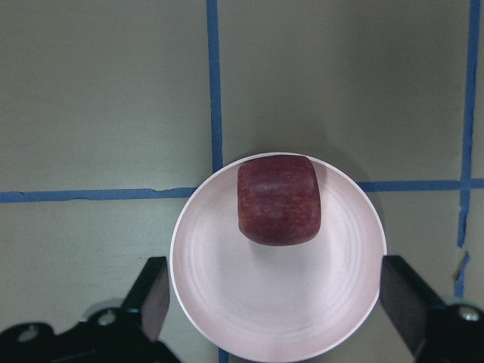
How far in the gripper's pointing direction does the plate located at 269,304 lie beyond the fingertips? Roughly is fine. Tell me briefly.
That'd be 17 cm.
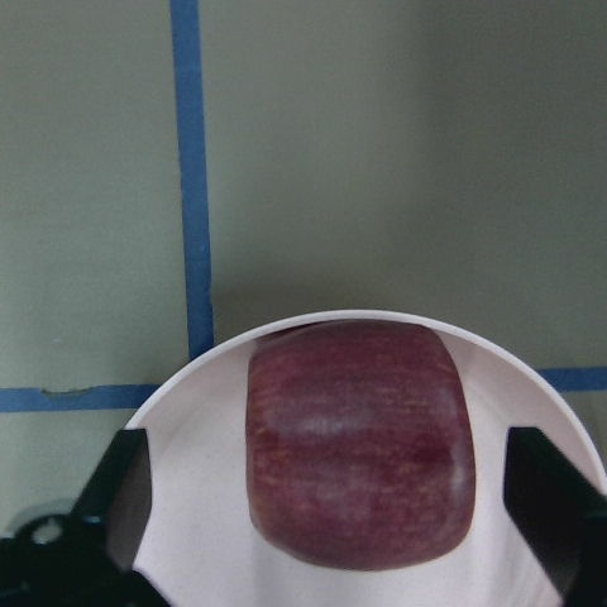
How far in the gripper's pointing direction does the plate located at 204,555 lie beyond the fingertips? Roughly is fine. Tell me briefly.
That'd be 6 cm.
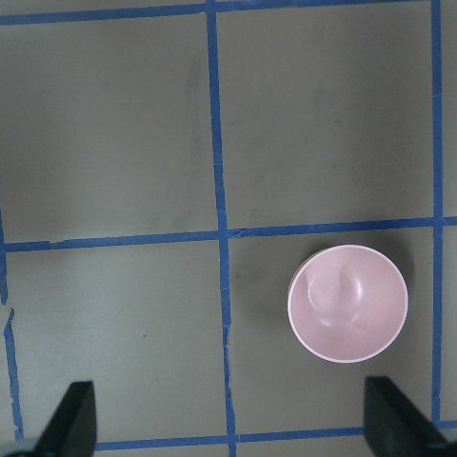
How far in the gripper's pointing direction does the bowl located at 347,297 lie beyond the fingertips? Roughly is fine. Tell me briefly.
That'd be 32 cm.
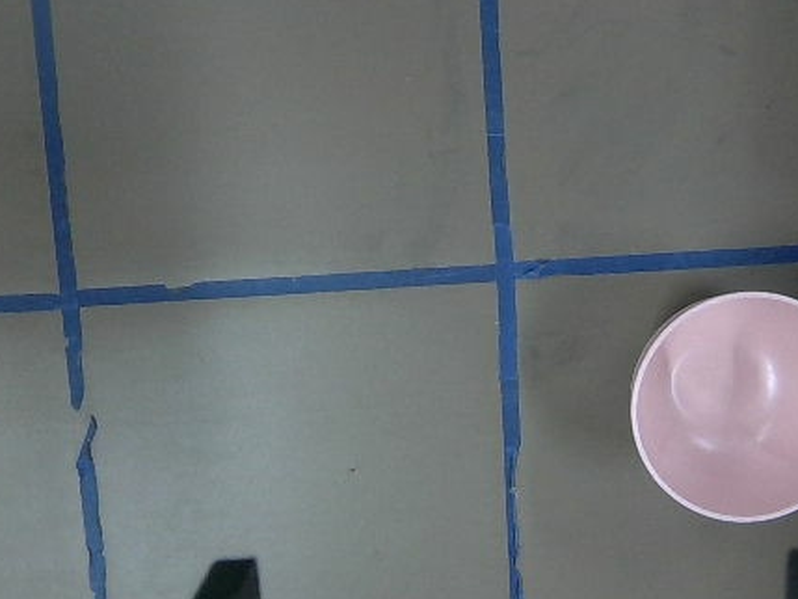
How far in the gripper's pointing direction does the bowl located at 750,380 lie beyond the fingertips? Roughly is fine. Tell me briefly.
That'd be 32 cm.
